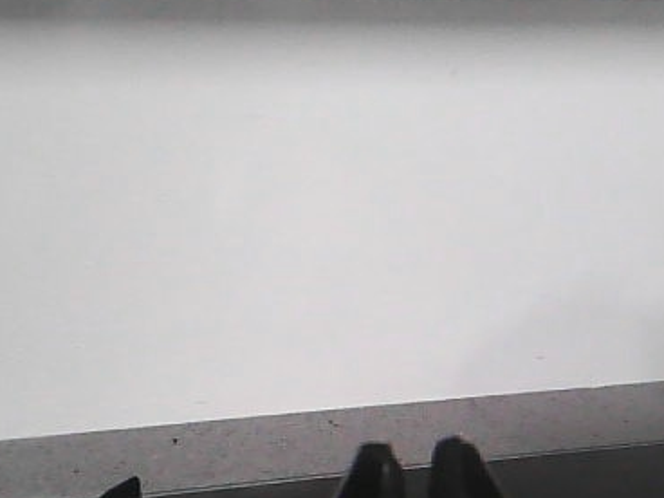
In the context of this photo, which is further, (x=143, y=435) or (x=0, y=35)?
(x=143, y=435)

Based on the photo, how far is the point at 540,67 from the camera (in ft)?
1.887

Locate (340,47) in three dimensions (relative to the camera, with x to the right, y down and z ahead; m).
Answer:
(0.005, -0.124, 0.552)

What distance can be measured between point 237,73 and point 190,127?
0.143 feet

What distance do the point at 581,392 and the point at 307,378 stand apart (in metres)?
0.199

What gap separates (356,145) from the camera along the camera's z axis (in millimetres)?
571

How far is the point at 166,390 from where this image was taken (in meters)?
0.597

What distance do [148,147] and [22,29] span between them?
0.303 ft

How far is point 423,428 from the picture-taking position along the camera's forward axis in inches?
23.04

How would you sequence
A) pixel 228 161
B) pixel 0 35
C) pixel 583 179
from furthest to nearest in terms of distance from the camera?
pixel 583 179 > pixel 228 161 > pixel 0 35

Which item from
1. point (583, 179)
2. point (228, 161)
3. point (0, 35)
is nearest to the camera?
point (0, 35)

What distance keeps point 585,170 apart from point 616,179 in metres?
0.024

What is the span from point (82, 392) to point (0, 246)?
0.106 metres

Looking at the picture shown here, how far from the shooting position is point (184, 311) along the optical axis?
0.584 metres

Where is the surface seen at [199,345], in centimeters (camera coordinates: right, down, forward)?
(-8.6, 6.3, 59.2)

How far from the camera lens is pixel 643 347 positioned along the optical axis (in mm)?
641

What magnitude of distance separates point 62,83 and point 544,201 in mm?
313

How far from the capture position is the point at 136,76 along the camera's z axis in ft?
1.769

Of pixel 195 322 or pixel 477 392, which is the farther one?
pixel 477 392

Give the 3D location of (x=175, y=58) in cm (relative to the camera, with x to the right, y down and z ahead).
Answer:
(-9.1, -11.2, 54.0)

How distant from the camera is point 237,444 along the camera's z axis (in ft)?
1.880

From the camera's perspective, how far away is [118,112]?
543 millimetres
